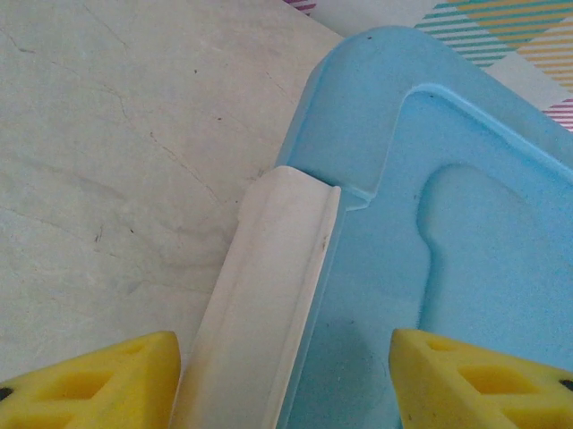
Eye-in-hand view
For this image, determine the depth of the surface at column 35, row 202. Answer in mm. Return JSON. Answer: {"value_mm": 223}
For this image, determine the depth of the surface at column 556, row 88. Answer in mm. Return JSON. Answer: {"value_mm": 341}
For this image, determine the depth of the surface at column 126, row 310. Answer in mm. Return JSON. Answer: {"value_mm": 232}
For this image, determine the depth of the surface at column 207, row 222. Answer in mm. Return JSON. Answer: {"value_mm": 263}
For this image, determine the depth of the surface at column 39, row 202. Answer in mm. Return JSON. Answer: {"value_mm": 224}
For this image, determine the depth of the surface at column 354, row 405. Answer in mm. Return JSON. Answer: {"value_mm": 106}
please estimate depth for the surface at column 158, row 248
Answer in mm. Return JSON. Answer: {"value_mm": 247}
